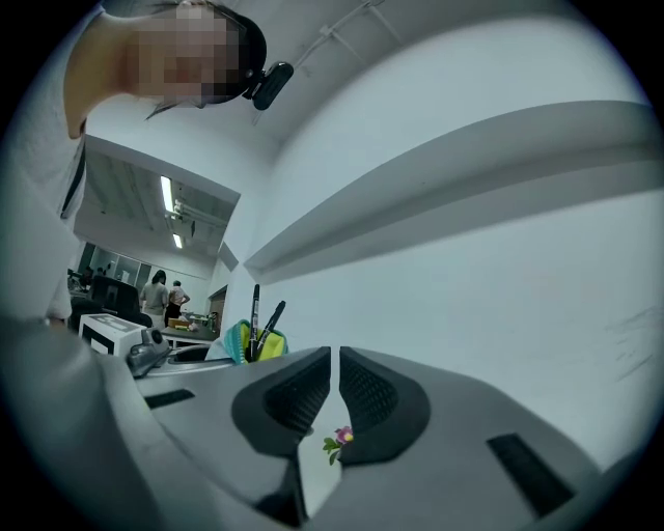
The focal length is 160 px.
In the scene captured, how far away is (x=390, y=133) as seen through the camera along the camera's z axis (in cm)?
34.4

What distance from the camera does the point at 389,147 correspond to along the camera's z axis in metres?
0.331

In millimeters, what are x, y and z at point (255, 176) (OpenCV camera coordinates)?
(-794, -925, 1389)

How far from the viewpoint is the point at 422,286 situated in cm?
35.8

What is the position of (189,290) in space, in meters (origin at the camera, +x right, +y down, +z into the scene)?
(-5.165, 0.876, 4.438)

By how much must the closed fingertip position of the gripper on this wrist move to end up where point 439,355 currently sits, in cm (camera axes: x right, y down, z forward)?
(24.5, 14.5, 17.7)

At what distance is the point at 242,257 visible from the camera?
111.9 cm

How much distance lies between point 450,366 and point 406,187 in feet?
1.522

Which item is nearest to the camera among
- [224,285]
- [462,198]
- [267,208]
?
[462,198]

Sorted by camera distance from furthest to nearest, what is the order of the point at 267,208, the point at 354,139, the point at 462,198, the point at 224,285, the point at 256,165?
the point at 224,285 → the point at 256,165 → the point at 267,208 → the point at 354,139 → the point at 462,198

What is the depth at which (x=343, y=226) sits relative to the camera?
23.95 inches

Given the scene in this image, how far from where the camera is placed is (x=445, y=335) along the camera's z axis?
0.288m

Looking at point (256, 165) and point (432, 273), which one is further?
point (256, 165)

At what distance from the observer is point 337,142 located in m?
0.555

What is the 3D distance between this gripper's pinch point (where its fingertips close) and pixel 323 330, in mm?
490

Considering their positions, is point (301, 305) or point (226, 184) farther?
point (226, 184)

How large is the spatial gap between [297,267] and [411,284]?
0.587 metres

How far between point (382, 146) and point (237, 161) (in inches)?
64.05

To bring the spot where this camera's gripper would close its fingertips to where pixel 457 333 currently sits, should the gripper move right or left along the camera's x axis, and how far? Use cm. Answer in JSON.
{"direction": "right", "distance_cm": 27.6}

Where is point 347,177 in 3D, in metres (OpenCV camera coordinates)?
(0.041, -0.261, 0.423)

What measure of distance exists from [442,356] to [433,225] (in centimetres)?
32.5

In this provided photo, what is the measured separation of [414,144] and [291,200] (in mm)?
583

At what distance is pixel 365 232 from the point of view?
0.539 m

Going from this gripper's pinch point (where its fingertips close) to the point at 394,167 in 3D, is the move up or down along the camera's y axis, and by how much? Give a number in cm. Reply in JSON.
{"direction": "up", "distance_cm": 29.9}

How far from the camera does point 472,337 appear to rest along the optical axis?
24.6 centimetres

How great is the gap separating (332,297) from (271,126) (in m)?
2.204

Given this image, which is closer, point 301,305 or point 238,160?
point 301,305
